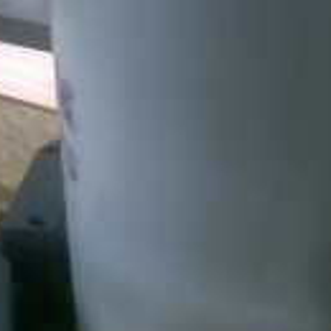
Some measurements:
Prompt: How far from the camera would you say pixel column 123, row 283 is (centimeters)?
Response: about 6 cm

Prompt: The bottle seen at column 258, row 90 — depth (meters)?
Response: about 0.04 m

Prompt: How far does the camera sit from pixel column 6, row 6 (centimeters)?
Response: about 202 cm

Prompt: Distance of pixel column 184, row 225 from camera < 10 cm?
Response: yes

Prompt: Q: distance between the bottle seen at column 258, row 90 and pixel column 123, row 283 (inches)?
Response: about 1 in

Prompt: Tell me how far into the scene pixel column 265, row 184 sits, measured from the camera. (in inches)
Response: about 2 in

